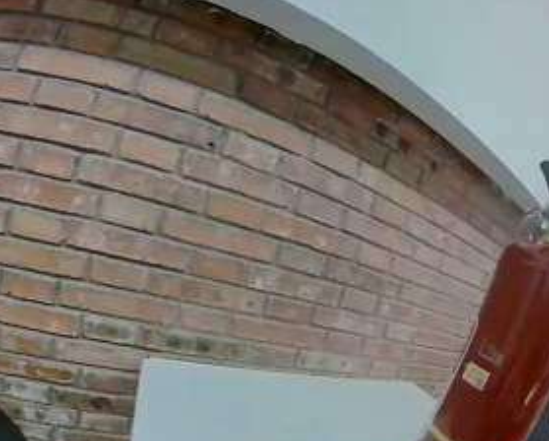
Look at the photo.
(1) Tell me the distance from the viewpoint to the brick wall at (172, 219).
A: 57.6 centimetres B: 16.7 centimetres C: 9.0 centimetres D: 31.0 centimetres
Solution: A
(2) Does the point at (48, 144) or the extinguisher at (514, 365) sit farther from the camera?
A: the extinguisher at (514, 365) B: the point at (48, 144)
Solution: B
(3) What's the depth of the point at (304, 282) in this frame?
A: 66.7 centimetres B: 39.1 centimetres
Solution: A
(4) What's the depth of the point at (61, 225) in this frame?
A: 27.6 centimetres B: 51.2 centimetres
Solution: B
